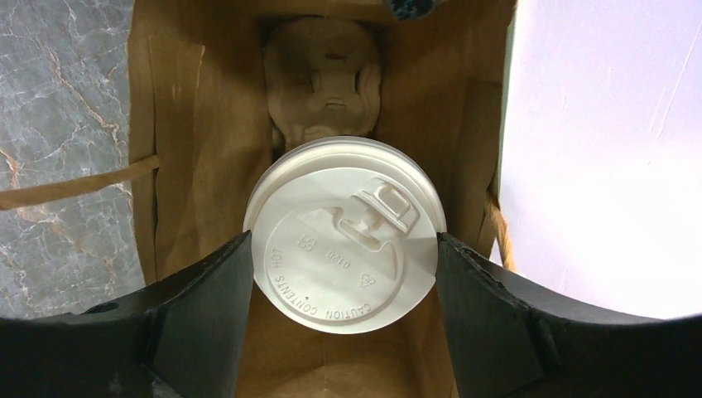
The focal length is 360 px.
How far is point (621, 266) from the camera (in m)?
0.571
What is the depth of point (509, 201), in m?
0.686
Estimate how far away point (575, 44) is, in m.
0.560
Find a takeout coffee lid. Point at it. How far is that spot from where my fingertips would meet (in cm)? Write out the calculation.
Where the fingertips would meet: at (345, 240), depth ≈ 15.0 cm
Takeout coffee lid: at (344, 220), depth ≈ 14.2 cm
Ahead = object depth - fingertip depth = 14.2 - 15.0 = -0.8 cm
Right of the fingertips ≈ 0.0 cm
Down from the fingertips ≈ -0.9 cm
Total distance = √(ahead² + right² + down²) = √((-0.8)² + 0.0² + (-0.9)²) = 1.2 cm
